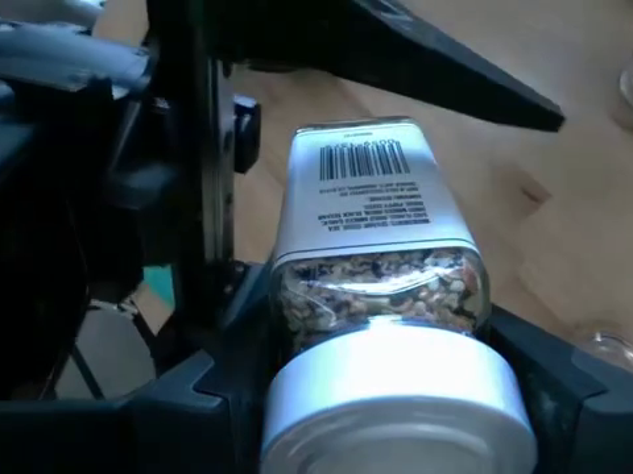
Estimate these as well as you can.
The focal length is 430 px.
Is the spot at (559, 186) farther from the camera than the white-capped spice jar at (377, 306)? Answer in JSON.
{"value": true}
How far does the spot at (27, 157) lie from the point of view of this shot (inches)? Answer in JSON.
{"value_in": 3.4}
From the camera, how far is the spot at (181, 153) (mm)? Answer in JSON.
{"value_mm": 115}
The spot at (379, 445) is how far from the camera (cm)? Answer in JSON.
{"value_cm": 6.1}
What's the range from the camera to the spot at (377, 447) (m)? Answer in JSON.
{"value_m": 0.061}
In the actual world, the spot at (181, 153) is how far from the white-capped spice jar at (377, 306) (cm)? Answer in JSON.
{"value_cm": 7.1}
